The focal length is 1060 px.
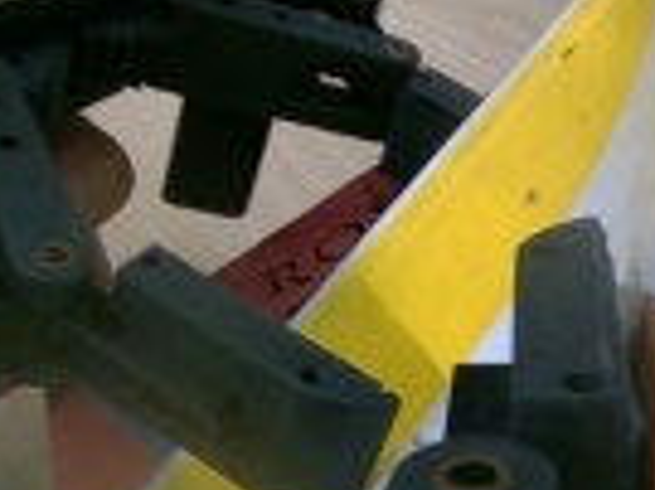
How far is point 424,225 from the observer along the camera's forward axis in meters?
0.173

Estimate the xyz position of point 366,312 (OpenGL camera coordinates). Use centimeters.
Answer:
(0.7, -1.1, -17.0)

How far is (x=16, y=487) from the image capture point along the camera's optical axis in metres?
0.326

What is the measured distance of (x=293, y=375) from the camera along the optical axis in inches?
5.22

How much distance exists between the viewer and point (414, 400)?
163 mm

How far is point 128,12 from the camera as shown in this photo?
0.202 meters

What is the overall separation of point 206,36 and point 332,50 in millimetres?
23

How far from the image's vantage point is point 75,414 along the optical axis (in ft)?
0.794

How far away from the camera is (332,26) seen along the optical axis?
207mm

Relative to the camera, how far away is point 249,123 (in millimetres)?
216

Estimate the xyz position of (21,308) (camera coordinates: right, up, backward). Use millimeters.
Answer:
(-38, -8, -146)

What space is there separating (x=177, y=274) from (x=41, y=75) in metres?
0.057

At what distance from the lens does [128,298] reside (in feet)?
0.468

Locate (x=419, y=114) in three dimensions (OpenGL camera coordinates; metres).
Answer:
(0.018, 0.025, -0.201)
